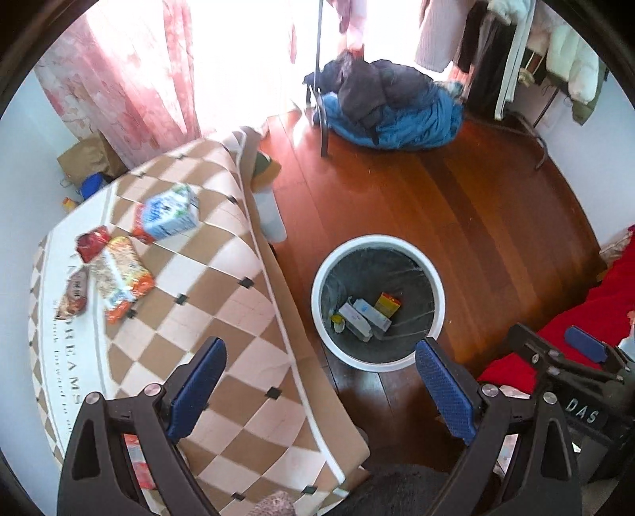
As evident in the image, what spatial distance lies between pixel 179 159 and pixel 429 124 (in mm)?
856

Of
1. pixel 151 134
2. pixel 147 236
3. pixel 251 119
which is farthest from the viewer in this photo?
pixel 251 119

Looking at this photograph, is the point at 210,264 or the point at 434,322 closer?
the point at 210,264

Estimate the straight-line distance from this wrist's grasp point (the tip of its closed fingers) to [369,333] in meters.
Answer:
0.530

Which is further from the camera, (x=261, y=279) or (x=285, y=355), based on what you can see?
(x=261, y=279)

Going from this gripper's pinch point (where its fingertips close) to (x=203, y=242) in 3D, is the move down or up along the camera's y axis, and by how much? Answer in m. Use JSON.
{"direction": "up", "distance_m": 0.069}

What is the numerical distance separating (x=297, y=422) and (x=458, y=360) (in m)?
0.637

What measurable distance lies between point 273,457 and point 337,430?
0.081 m

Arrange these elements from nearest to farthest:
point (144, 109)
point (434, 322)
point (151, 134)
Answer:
1. point (434, 322)
2. point (144, 109)
3. point (151, 134)

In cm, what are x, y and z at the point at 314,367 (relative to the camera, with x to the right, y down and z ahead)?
(-0.5, 11.9, 28.3)

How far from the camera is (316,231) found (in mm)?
781

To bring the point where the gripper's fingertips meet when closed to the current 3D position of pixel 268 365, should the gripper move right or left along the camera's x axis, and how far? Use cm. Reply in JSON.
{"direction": "left", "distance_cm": 5.1}

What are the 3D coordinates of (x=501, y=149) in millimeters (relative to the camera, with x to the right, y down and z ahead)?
(1058, -703, 988)

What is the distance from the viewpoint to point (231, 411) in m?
0.209

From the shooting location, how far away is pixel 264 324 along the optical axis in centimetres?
25.2

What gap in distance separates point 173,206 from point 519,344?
1.202ft

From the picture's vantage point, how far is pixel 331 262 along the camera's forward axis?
447 millimetres

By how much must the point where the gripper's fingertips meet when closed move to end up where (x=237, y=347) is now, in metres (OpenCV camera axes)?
(-0.085, 0.044, 0.102)

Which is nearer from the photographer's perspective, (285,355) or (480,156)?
(285,355)

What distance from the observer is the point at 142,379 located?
0.215 m

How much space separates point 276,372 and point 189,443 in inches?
5.53

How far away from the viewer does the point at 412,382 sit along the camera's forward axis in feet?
2.039

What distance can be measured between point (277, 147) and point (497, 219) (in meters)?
0.985

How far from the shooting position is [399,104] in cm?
69.2

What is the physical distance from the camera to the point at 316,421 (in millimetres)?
235

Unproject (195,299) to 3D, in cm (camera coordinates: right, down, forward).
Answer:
(-14.1, 3.3, 25.0)

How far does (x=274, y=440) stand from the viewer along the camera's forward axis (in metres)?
0.200
